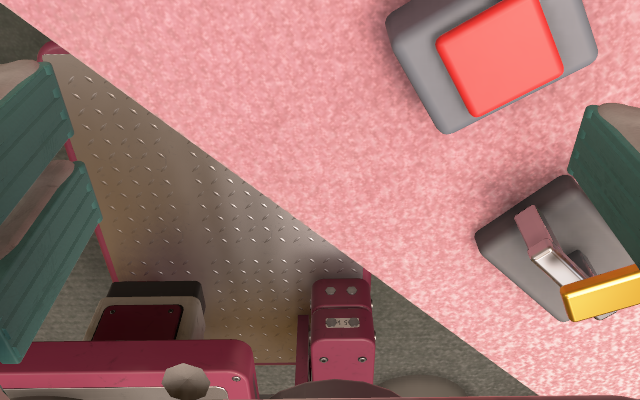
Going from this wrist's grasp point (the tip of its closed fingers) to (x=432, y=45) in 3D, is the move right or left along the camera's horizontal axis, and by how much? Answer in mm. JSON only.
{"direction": "right", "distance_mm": 48}

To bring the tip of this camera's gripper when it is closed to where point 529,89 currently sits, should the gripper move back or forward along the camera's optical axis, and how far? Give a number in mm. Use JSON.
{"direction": "forward", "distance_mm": 112}

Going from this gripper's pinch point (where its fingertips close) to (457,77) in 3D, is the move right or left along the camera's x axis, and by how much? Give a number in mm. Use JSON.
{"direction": "right", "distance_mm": 60}

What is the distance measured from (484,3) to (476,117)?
5.2 centimetres

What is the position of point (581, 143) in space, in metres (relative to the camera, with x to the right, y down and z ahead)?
(0.062, -0.013, 0.127)

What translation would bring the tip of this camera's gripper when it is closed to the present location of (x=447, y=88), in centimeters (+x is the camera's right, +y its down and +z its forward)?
(5.8, -3.8, 12.0)

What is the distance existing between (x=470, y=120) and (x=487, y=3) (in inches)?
2.21

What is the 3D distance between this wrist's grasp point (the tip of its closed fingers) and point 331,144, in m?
0.18

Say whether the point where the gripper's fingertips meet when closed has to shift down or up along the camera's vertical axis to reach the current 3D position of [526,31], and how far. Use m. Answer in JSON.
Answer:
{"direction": "up", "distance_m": 0.057}

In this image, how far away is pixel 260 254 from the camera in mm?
1062

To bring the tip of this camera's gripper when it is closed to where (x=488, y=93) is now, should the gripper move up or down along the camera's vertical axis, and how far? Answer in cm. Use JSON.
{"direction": "up", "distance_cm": 3.4}

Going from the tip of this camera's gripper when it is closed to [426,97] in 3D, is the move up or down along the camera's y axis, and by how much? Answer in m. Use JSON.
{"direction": "up", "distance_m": 0.034}

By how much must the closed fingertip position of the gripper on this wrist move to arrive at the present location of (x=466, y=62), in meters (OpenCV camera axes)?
(0.063, -0.046, 0.104)

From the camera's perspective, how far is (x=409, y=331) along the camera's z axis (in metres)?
1.57

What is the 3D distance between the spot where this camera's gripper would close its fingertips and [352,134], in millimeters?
177

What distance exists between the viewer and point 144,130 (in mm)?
895

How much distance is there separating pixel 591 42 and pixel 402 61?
84 millimetres

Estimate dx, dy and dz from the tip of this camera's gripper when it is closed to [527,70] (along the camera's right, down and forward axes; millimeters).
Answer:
(90, -43, 107)

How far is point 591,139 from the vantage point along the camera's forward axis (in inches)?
4.82

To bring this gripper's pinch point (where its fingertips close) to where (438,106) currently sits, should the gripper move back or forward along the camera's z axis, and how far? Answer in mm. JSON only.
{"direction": "forward", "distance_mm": 126}
